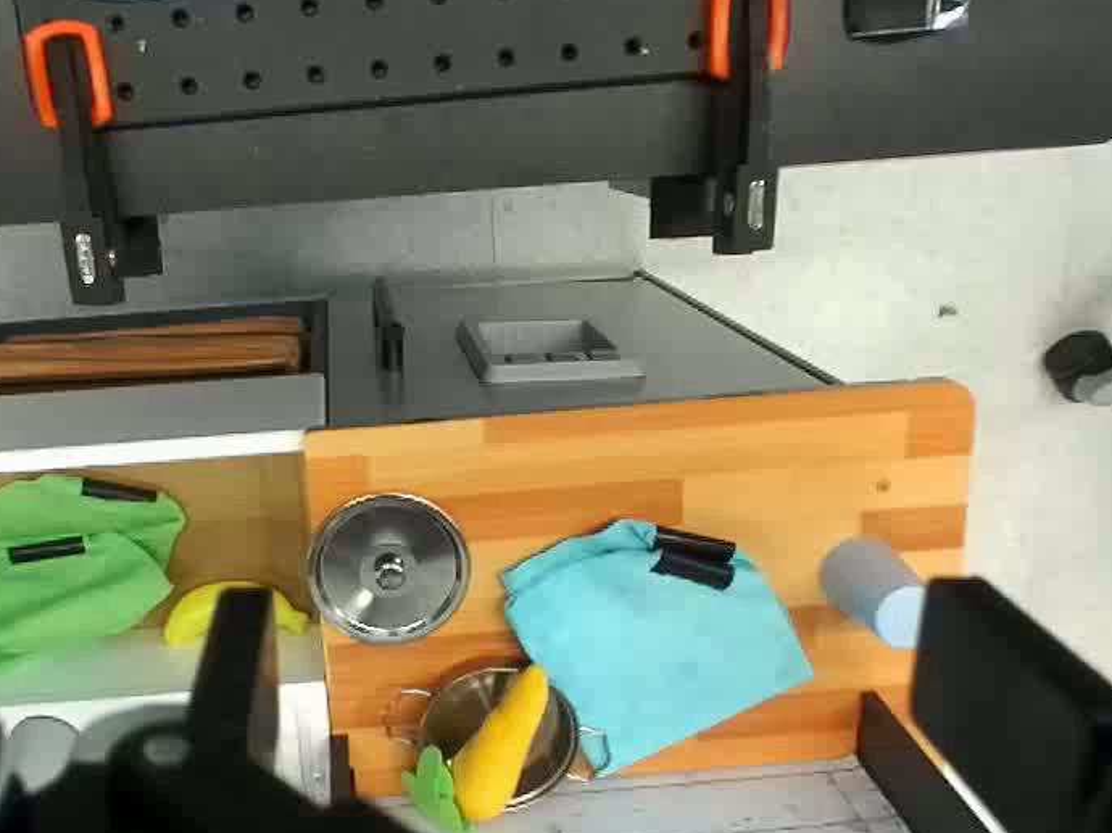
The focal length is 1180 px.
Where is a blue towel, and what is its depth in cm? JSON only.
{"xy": [659, 640], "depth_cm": 73.0}
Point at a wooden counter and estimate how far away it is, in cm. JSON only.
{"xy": [790, 456], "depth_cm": 72.0}
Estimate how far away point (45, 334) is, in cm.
117.2
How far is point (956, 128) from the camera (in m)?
0.711
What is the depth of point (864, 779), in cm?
75.0
